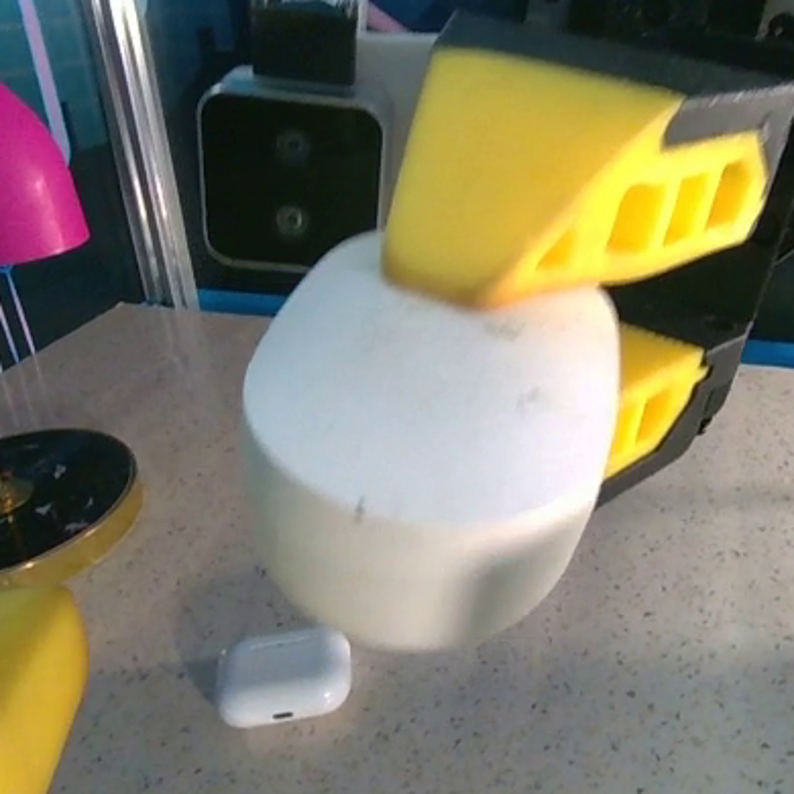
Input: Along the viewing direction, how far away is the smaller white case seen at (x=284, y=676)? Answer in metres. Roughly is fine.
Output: About 0.34 m.
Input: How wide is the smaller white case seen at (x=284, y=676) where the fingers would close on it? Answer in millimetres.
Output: About 37 mm, judging by the image.
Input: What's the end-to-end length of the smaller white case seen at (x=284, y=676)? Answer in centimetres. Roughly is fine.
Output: It's 6 cm long.
